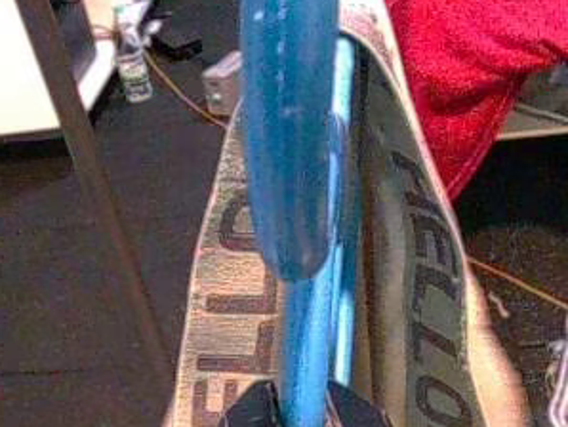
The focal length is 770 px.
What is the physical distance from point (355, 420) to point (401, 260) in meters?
0.087

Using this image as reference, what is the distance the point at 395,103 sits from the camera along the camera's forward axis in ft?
0.505

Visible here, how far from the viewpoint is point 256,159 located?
0.068 meters

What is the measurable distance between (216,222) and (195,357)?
2.6 centimetres

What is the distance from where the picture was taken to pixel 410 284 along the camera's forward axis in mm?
174

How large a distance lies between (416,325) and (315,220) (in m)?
0.112

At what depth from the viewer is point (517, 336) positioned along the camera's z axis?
1155 millimetres

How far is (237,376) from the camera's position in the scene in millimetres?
140

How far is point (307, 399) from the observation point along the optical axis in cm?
8.6

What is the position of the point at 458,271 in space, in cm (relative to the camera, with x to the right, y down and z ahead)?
(3.8, 1.3, 17.0)

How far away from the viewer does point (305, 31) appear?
6.8 cm

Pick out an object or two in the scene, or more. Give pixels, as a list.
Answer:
- blue hanger (292, 81)

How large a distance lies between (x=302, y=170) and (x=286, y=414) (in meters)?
0.033

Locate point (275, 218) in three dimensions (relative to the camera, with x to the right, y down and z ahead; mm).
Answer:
(-1, 0, 69)

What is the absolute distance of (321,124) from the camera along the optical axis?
0.224 ft
